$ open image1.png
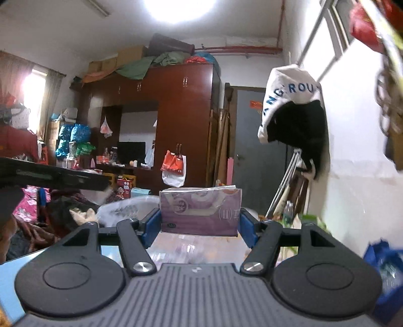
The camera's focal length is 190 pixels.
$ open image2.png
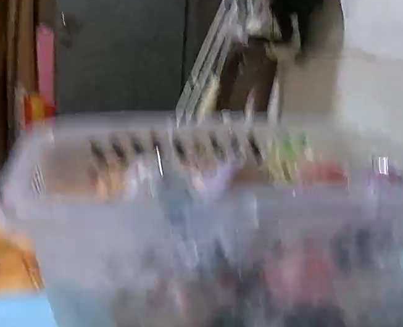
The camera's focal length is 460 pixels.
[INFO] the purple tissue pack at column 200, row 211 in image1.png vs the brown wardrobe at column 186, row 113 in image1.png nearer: purple tissue pack
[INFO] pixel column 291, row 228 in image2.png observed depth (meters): 0.2
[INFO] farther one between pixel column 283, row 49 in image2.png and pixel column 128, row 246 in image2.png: pixel column 283, row 49 in image2.png
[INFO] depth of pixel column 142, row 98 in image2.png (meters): 2.7
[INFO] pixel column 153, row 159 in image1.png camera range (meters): 2.8
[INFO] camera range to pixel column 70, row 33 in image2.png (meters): 2.4
